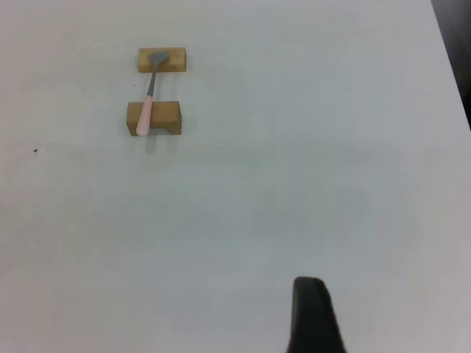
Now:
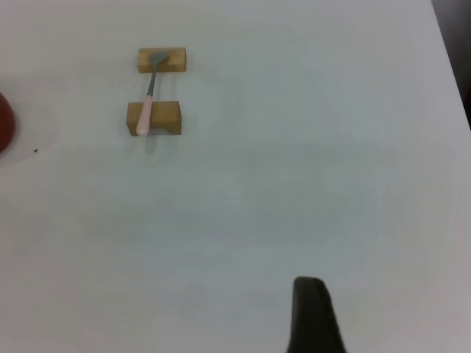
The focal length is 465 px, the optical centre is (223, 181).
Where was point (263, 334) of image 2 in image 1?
[263, 335]
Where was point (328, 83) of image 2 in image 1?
[329, 83]
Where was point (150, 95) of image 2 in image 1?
[150, 95]
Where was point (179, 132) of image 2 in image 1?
[179, 132]
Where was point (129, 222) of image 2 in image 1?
[129, 222]
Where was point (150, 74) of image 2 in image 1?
[150, 74]
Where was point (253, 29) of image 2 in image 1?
[254, 29]
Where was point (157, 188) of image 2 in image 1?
[157, 189]
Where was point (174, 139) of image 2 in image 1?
[174, 139]
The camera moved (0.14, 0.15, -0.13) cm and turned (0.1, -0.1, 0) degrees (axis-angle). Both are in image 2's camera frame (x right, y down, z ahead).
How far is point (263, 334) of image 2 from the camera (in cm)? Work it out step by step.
In image 1: (263, 335)
Lens distortion: small
Corrected for the turn = (263, 335) rotated by (-0.1, 0.1, 0) degrees = (264, 336)
Parallax in y = 336 - 334 = 2 px, too small to triangulate
Estimated depth ≈ 45.7 cm
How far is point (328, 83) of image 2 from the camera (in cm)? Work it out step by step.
In image 1: (329, 83)
Lens distortion: small
Corrected for the turn = (329, 83) rotated by (-0.1, 0.1, 0) degrees = (330, 84)
Parallax in x = 330 - 328 = 2 px, too small to triangulate
Estimated depth ≈ 60.5 cm
